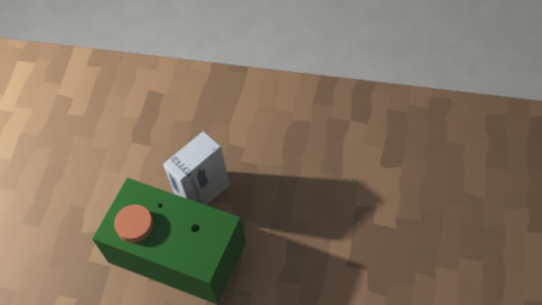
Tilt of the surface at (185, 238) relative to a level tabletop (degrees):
0
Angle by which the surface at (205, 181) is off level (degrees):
90
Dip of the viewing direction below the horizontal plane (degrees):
59
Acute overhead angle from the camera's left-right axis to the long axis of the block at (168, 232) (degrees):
22
